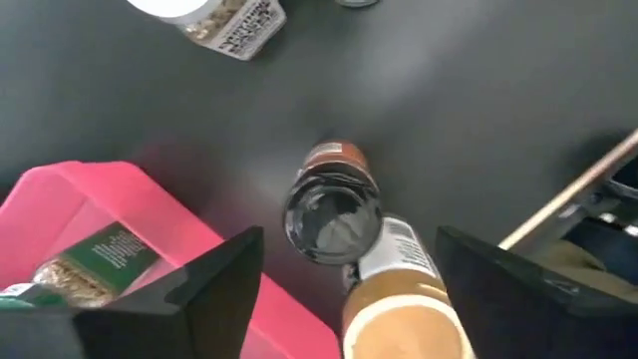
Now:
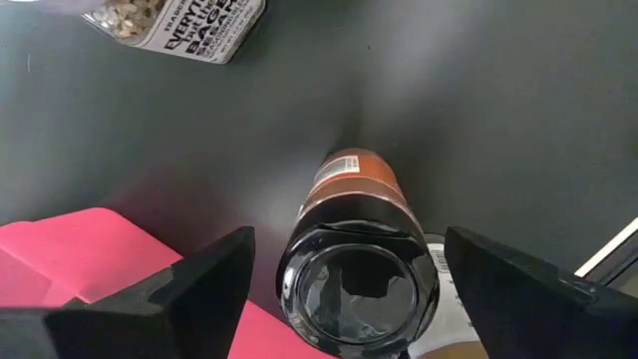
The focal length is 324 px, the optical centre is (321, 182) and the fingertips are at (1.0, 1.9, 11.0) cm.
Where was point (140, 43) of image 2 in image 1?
[206, 43]
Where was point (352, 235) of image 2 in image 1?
[334, 182]
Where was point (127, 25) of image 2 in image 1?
[204, 32]
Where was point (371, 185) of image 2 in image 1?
[349, 160]
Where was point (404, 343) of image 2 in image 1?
[359, 252]
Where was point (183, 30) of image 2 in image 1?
[233, 37]
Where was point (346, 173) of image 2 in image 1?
[331, 153]
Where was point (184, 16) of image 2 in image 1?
[237, 28]
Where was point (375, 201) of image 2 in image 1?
[351, 167]
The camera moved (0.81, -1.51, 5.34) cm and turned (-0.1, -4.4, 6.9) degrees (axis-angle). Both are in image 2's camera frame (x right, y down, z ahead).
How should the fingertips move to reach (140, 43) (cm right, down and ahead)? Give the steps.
In image 1: (206, 43)
Lens distortion: small
With the camera's turn undone = (206, 43) rotated by (0.1, 4.4, -6.9) degrees = (218, 59)
Disparity in x = 218 - 140 = 78 px
Pixels from centre = 218 - 321 = -103 px
Depth = (focal length · move right - pixels from centre · move ahead) / disparity = (324 · 0.81 - (-103) · 5.34) / 78 = (262.44 - (-550.02)) / 78 = 812.46 / 78 = 10.4 cm
Right of the camera = (x - centre x) · depth / focal length = (140 - 321) · 10.4 / 324 = -5.8 cm
Down from the camera = (y - centre y) · depth / focal length = (43 - 182) · 10.4 / 324 = -4.5 cm
Offset = (right, down, depth) - fingertips = (-5.8, -4.5, 10.4) - (1.0, 1.9, 11.0) = (-6.8, -6.4, -0.6) cm
Is that point where the fingertips would close? no
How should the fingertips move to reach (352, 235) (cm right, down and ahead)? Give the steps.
In image 1: (334, 182)
Lens distortion: small
With the camera's turn undone = (334, 182) rotated by (0.1, 4.4, -6.9) degrees = (359, 178)
Disparity in y = 178 - 235 = -57 px
Pixels from centre = 178 - 182 = -4 px
Depth = (focal length · move down - pixels from centre · move ahead) / disparity = (324 · (-1.51) - (-4) · 5.34) / (-57) = (-489.24 - (-21.36)) / (-57) = -467.88 / (-57) = 8.2 cm
Right of the camera = (x - centre x) · depth / focal length = (352 - 321) · 8.2 / 324 = 0.8 cm
Down from the camera = (y - centre y) · depth / focal length = (235 - 182) · 8.2 / 324 = 1.3 cm
Offset = (right, down, depth) - fingertips = (0.8, 1.3, 8.2) - (1.0, 1.9, 11.0) = (-0.2, -0.6, -2.8) cm
Is that point where the fingertips would close? maybe
